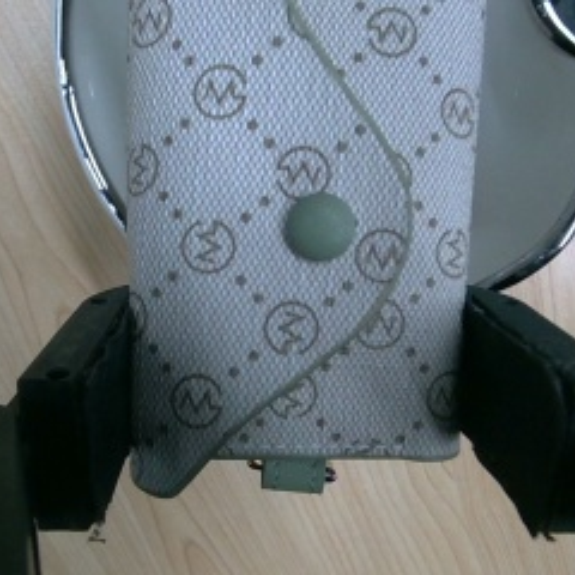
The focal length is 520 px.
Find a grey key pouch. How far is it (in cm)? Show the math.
Pixel: (300, 226)
Edge pixels: (132, 247), (465, 247)
Apparent span = 465 − 132 = 333 px
Real span ≈ 5.2 cm
Depth = focal length × real span / apparent span = 520 × 5.2 / 333 = 8.1 cm
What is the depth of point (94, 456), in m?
0.07
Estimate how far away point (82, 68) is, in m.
0.12
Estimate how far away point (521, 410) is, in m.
0.07
